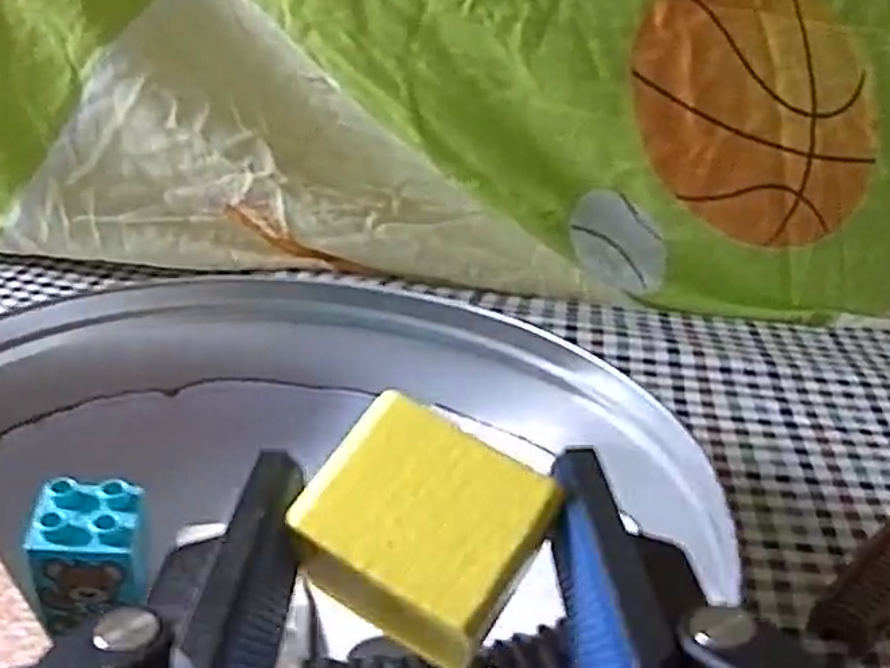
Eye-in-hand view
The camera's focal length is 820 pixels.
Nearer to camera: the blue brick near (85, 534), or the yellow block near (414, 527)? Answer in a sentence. I'd say the yellow block.
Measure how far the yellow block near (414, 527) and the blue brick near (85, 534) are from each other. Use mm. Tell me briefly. roughly 145 millimeters
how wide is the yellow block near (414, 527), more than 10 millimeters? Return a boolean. True
